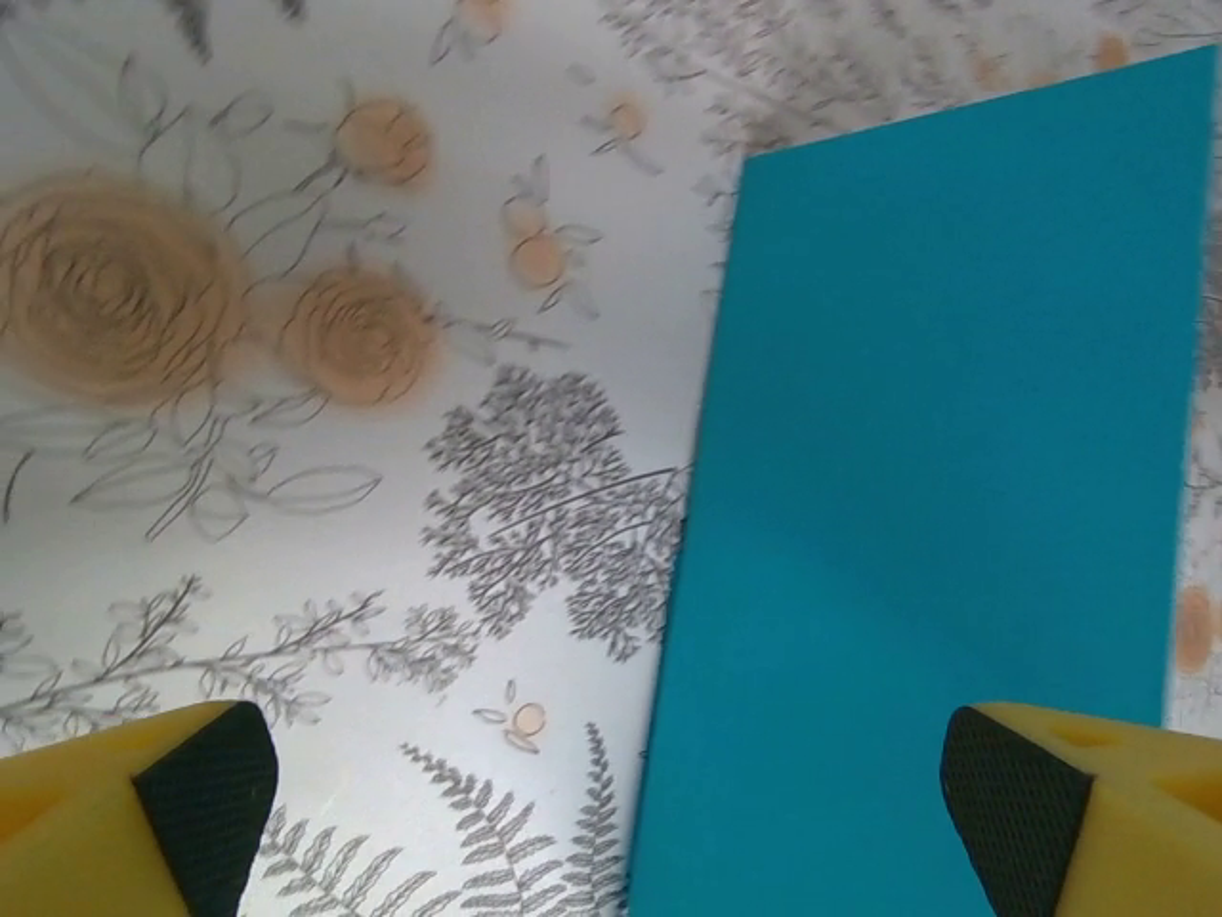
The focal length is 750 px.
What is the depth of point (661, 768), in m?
0.177
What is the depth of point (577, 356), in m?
0.171
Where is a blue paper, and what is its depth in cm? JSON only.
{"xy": [940, 457], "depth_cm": 14.6}
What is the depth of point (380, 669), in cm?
15.0
